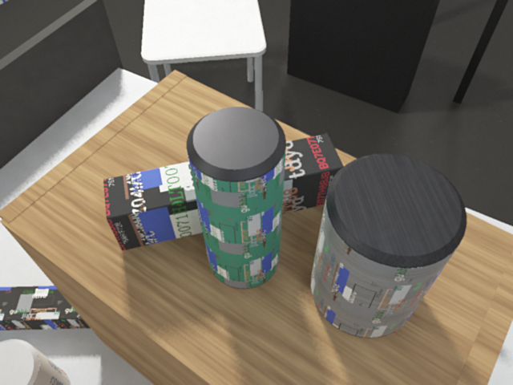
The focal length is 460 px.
[INFO] viewer distance to the can at <383, 241>: 228 millimetres
[INFO] which farther the spot at pixel <429, 304> vs the spot at pixel <7, 342>: the spot at pixel <7, 342>
[INFO] far object the spot at pixel <377, 177> vs the spot at pixel <66, 360>: the spot at pixel <66, 360>
[INFO] depth offset the spot at pixel <385, 107> relative to the spot at pixel <23, 374>: 1582 millimetres
